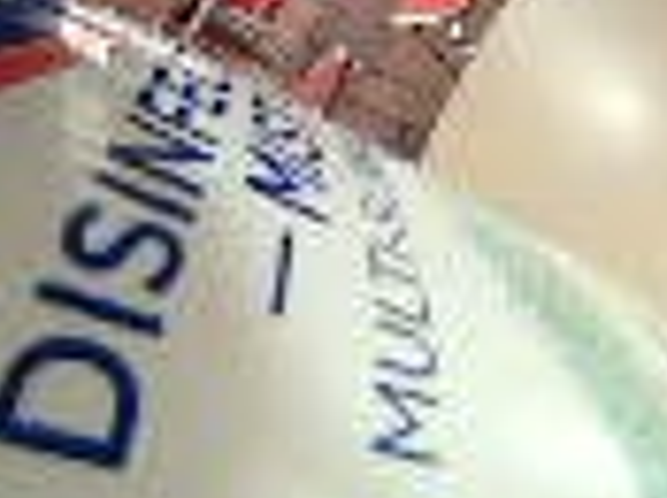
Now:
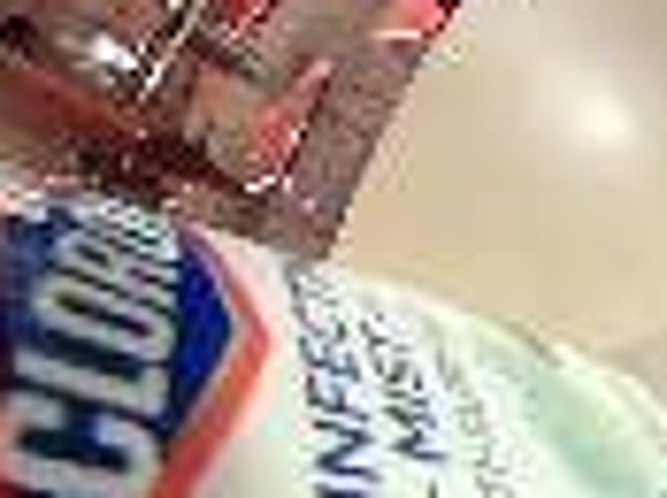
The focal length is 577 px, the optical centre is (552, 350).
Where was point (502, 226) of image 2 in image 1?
[568, 217]
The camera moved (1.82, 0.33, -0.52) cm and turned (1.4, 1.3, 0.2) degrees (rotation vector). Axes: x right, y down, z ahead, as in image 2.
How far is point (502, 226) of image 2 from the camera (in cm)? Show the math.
In image 1: (568, 217)
Lens distortion: small
Corrected for the turn = (568, 217) rotated by (-1.4, -1.3, -0.2) degrees = (554, 232)
Shift in x = 554 - 502 = 52 px
Pixels from centre = 554 - 552 = 2 px
Depth = (focal length * move right - pixels from centre * move ahead) / shift = (577 * 1.82 - 2 * (-0.52)) / 52 = (1050.14 - (-1.04)) / 52 = 1051.18 / 52 = 20.2 cm
